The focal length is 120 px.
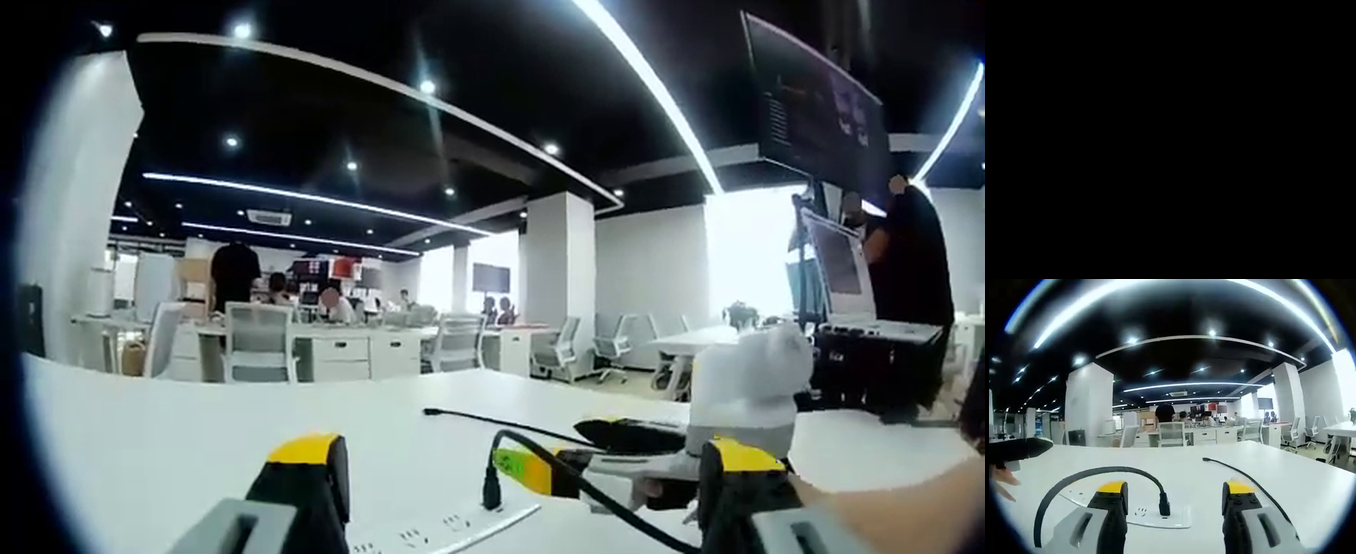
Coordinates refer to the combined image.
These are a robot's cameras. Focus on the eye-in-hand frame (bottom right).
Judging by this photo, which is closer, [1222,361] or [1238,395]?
[1222,361]

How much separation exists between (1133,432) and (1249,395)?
5.708m

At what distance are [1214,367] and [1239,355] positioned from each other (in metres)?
1.160

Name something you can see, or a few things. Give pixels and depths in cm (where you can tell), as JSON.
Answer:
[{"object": "cable", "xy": [1085, 474]}, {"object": "plug", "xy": [1164, 502], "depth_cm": 15.5}, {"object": "power strip", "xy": [1160, 517], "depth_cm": 15.1}, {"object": "desk", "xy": [1310, 491]}]

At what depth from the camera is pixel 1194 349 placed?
2.905 meters

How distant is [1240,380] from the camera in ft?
15.597

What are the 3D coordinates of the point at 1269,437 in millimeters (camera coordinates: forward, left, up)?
(1901, -1942, -267)

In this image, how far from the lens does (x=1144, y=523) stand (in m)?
0.134

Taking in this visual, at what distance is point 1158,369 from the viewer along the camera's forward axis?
157.29 inches

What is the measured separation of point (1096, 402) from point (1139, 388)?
2579 mm

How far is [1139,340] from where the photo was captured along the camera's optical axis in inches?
91.81

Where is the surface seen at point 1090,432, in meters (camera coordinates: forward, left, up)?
(2.169, 1.809, -0.197)

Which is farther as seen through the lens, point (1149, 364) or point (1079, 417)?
point (1149, 364)

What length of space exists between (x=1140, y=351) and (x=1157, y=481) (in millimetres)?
3519

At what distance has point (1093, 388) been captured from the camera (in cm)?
226.3

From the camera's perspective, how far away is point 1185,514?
158 mm

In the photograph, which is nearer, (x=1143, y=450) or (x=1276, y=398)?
(x=1143, y=450)

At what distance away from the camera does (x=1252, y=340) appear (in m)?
2.102
